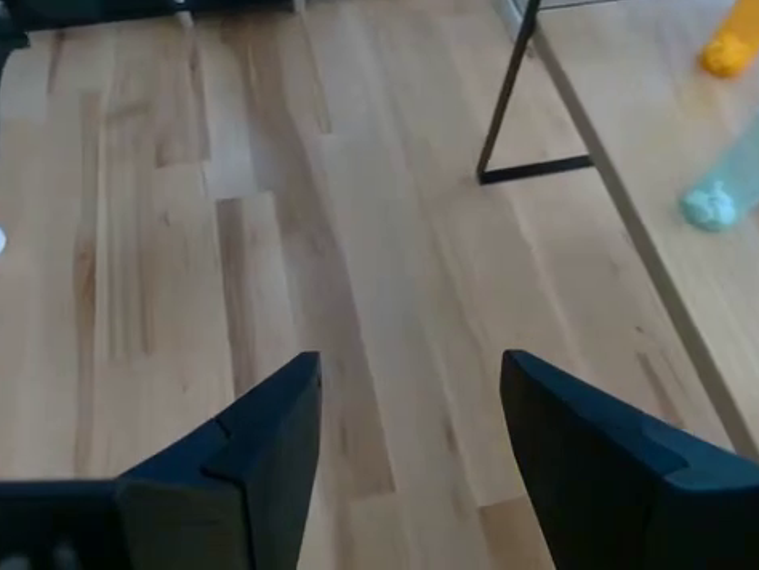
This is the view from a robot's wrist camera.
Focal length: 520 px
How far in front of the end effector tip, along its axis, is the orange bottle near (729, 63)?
181 mm

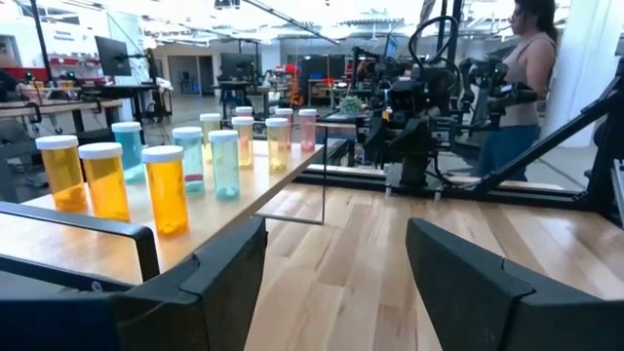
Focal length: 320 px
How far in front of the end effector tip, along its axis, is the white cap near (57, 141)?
139 mm

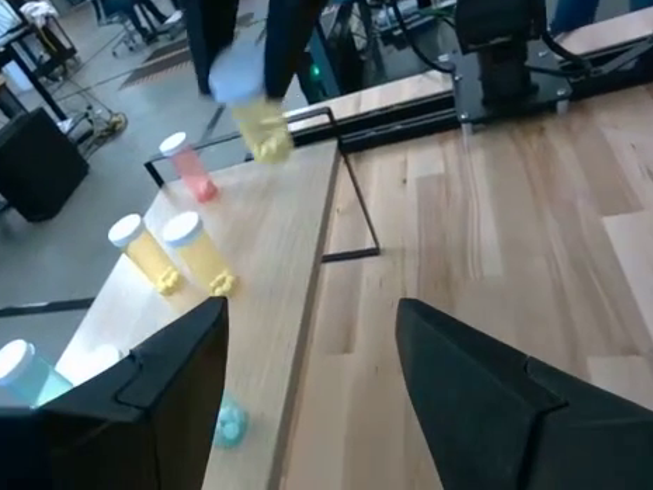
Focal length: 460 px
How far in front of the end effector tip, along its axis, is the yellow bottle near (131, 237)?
198 mm

